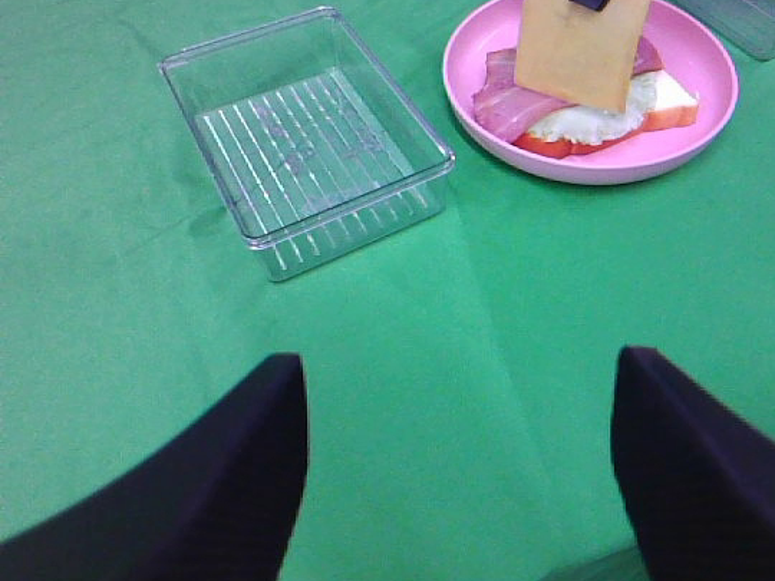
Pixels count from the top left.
- Tell me the sideways distance I'd have to cover to line up with the cheese @ 576,50. Give it in cm.
- Approximately 8.3 centimeters right.
- Would the cheese @ 576,50 remain out ahead of the end effector after it moves 20 centimeters forward? Answer yes or no.
- Yes
